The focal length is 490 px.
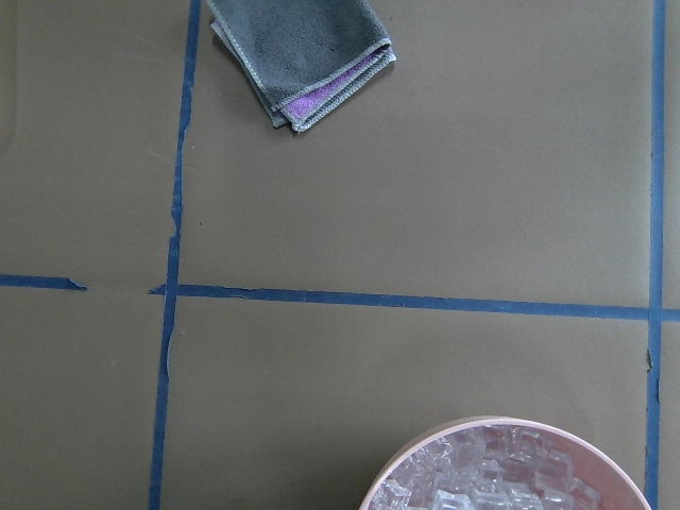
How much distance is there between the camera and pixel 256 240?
0.42 metres

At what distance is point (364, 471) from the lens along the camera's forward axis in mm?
402

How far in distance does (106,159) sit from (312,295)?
217 millimetres

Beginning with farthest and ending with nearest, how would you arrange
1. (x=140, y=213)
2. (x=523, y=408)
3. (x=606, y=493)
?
(x=140, y=213) → (x=523, y=408) → (x=606, y=493)

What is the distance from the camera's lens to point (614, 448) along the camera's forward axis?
0.39 m

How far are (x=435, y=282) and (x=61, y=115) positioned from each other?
14.14 inches

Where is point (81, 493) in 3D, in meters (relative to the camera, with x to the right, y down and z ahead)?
(-0.219, 0.203, 0.412)

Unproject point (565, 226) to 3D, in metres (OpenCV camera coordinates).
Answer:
(0.186, -0.022, 0.408)

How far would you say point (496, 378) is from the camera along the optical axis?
15.84 inches

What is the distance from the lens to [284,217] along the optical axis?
420 mm

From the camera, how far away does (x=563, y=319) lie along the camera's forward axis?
1.322ft

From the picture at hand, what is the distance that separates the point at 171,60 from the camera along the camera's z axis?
43.4cm

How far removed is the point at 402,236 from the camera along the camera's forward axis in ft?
1.36

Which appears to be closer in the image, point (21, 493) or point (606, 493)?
point (606, 493)

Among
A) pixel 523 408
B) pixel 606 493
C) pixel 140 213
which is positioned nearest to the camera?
pixel 606 493

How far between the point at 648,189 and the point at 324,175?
0.885ft

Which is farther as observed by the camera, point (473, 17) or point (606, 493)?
point (473, 17)

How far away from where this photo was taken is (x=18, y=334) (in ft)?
1.39

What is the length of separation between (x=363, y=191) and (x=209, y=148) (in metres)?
0.14

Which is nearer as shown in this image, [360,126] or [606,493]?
[606,493]

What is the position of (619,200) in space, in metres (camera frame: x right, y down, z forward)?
(0.231, -0.044, 0.407)

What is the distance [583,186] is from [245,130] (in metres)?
0.29

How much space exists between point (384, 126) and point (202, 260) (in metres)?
0.19
